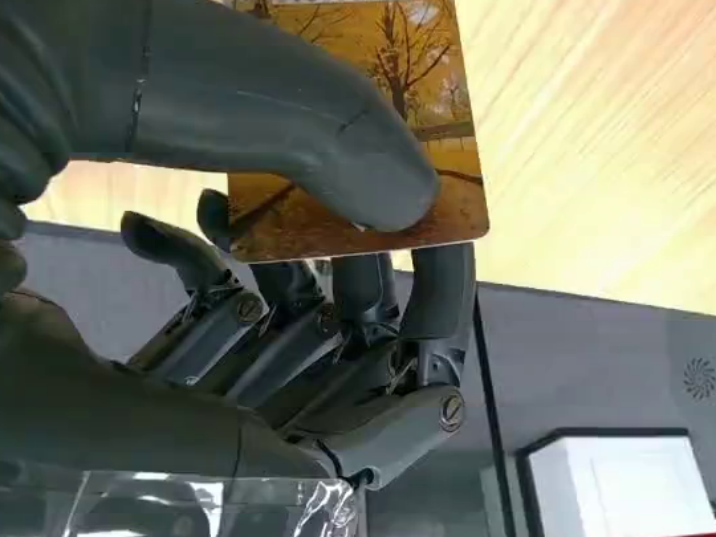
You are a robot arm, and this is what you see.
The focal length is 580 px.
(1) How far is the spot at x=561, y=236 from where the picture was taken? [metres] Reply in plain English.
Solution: Close to 0.307 m.
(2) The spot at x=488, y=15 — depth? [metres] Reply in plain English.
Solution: 0.186 m from the camera.
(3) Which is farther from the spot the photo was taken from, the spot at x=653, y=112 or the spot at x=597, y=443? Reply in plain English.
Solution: I'd go with the spot at x=597, y=443.
